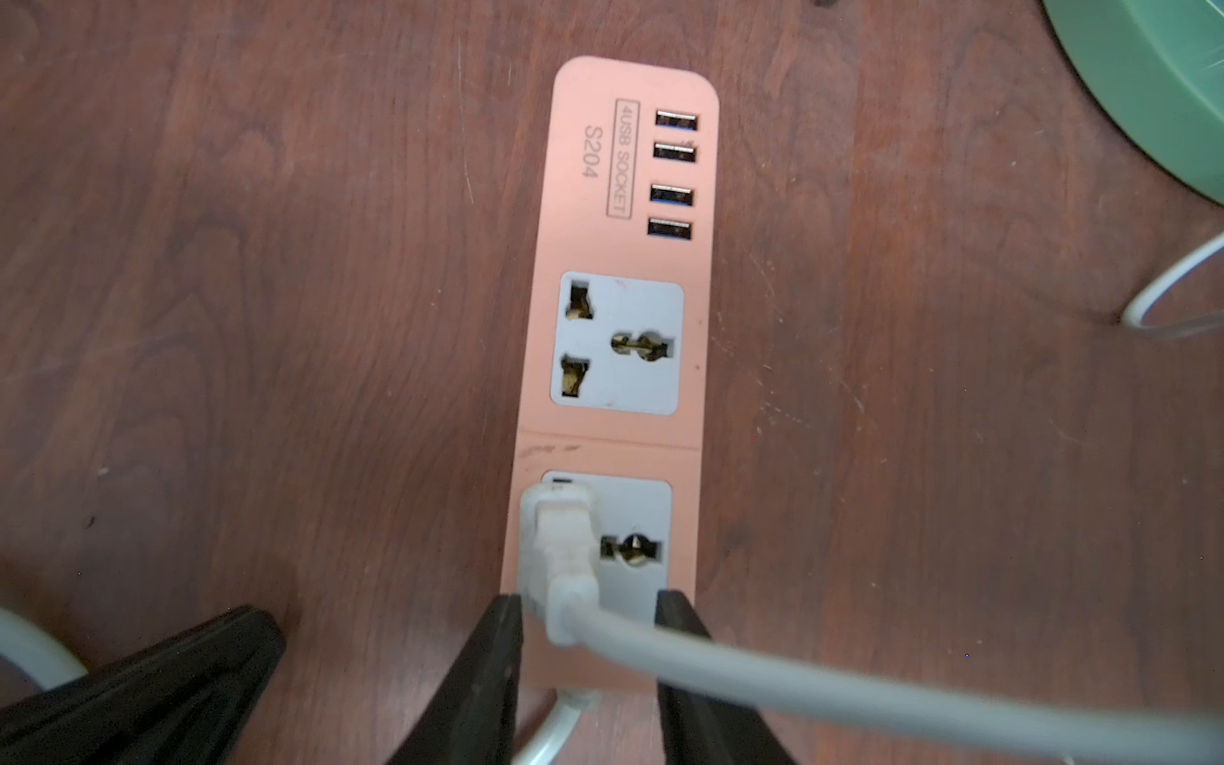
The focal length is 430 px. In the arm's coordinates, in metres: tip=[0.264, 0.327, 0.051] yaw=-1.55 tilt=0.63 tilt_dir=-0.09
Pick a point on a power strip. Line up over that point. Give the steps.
Power strip: pixel (618, 317)
Where the gripper would land: (598, 622)
Gap right in the picture ≈ 0.009 m
Gap up in the picture ≈ 0.075 m
Picture right, in the arm's axes = (cos(yaw), sin(yaw)) = (cos(-1.55), sin(-1.55)) = (0.021, -1.000)
Picture up, in the arm's axes = (-sin(yaw), cos(yaw)) = (1.000, 0.021)
Move = gap right × picture right + gap up × picture up = 0.009 × (0.021, -1.000) + 0.075 × (1.000, 0.021) = (0.075, -0.007) m
Goal = tip + move = (0.264, 0.327) + (0.075, -0.007) = (0.339, 0.320) m
Length of the move = √(0.075² + (-0.007)²) = 0.075 m
Lined up already (within 0.02 m)? 0.075 ≥ 0.02, so no
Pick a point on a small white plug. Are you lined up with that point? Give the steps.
Small white plug: pixel (550, 575)
Where the gripper would land: (598, 622)
Gap right in the picture ≈ -0.011 m
Gap up in the picture ≈ 0.012 m
Picture right, in the arm's axes = (cos(yaw), sin(yaw)) = (cos(-1.55), sin(-1.55)) = (0.021, -1.000)
Picture up, in the arm's axes = (-sin(yaw), cos(yaw)) = (1.000, 0.021)
Move = gap right × picture right + gap up × picture up = -0.011 × (0.021, -1.000) + 0.012 × (1.000, 0.021) = (0.012, 0.011) m
Goal = tip + move = (0.264, 0.327) + (0.012, 0.011) = (0.276, 0.338) m
Length of the move = √(0.012² + 0.011²) = 0.016 m
Lined up (within 0.02 m)? 0.016 < 0.02, so yes
